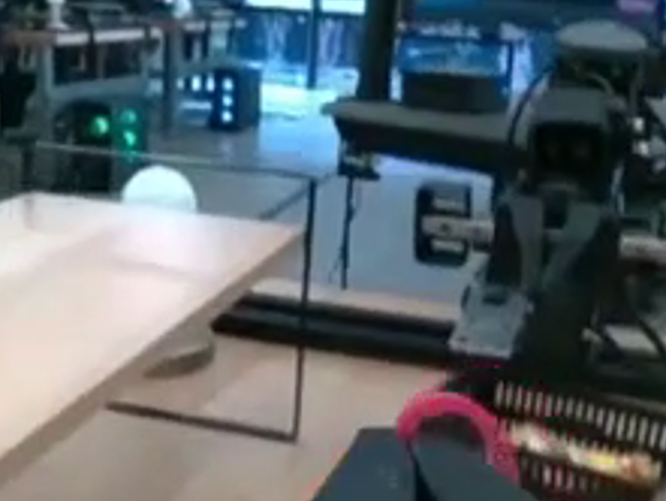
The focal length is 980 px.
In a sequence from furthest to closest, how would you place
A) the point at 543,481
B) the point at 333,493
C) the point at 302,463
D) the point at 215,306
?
the point at 302,463 > the point at 543,481 > the point at 215,306 > the point at 333,493

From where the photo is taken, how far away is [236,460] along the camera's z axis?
0.629 m

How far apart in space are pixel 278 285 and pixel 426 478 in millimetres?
859

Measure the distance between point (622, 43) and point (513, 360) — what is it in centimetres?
26.2

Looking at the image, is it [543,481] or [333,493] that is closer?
[333,493]

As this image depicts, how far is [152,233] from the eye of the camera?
0.582m

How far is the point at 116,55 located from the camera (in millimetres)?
4780

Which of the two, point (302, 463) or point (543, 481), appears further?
point (302, 463)

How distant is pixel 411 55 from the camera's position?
1289 mm

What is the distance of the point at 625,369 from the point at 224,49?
4074mm

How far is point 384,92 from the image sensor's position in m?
1.358

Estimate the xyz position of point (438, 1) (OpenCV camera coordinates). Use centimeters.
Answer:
(12.7, -30.1, 120.6)

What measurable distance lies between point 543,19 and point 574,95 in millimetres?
819

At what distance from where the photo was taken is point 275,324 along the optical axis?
0.850 m

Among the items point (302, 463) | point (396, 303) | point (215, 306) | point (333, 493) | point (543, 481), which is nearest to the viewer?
point (333, 493)

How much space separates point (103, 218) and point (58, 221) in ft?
0.098

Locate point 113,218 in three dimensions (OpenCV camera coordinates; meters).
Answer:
(-0.140, -0.020, 0.616)

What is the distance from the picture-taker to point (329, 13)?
4.550 meters

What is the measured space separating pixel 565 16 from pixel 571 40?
0.839 m

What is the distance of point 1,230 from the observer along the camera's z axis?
56.3cm

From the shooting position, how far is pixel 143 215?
63.1 cm

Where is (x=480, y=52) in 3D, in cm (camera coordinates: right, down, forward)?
(19.3, -25.9, 130.3)
